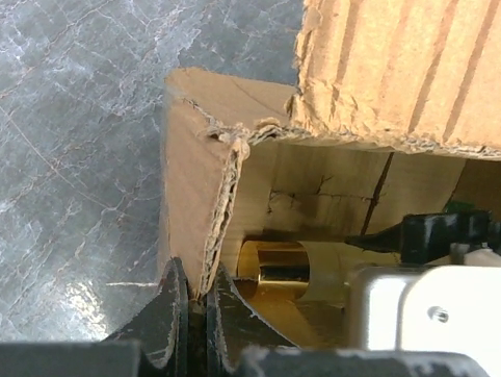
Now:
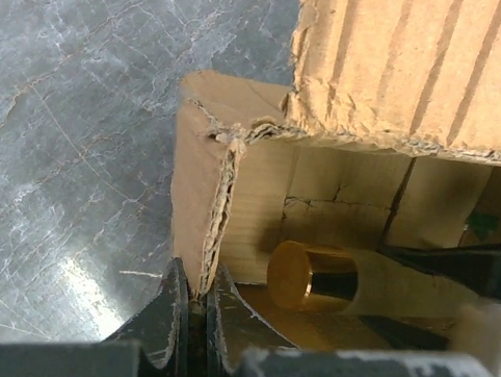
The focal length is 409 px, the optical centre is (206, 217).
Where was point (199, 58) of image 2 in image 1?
[165, 57]
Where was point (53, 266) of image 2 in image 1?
[35, 285]
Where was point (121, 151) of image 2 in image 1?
[94, 159]
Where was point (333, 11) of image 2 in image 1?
moved
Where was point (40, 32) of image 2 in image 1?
out of view
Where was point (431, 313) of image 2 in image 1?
hidden
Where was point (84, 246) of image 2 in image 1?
[66, 261]
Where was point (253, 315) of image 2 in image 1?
on the gripper
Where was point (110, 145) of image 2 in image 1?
[83, 154]
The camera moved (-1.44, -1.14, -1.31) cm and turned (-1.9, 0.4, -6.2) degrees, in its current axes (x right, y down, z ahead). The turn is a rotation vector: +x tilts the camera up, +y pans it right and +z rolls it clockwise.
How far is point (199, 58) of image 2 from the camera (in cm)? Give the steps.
Match in image 1: (165, 57)
Lens distortion: small
With the camera's turn undone = (165, 57) rotated by (1.9, -0.4, 6.2) degrees = (180, 37)
Parallax in y = 37 - 58 = -21 px
Pixels from centre = 37 - 217 = -180 px
Depth = (focal length * move down - pixels from centre * move ahead) / parallax = (409 * (-1.14) - (-180) * (-1.31)) / (-21) = (-466.26 - 235.8) / (-21) = -702.06 / (-21) = 33.4 cm
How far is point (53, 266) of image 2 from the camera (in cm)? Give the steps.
Match in image 1: (35, 285)
Lens distortion: small
With the camera's turn undone = (35, 285) rotated by (1.9, -0.4, 6.2) degrees = (27, 252)
Parallax in x = 27 - 53 = -26 px
Pixels from centre = 27 - 206 = -179 px
Depth = (focal length * move right - pixels from centre * move ahead) / parallax = (409 * (-1.44) - (-179) * (-1.31)) / (-26) = (-588.96 - 234.49) / (-26) = -823.45 / (-26) = 31.7 cm
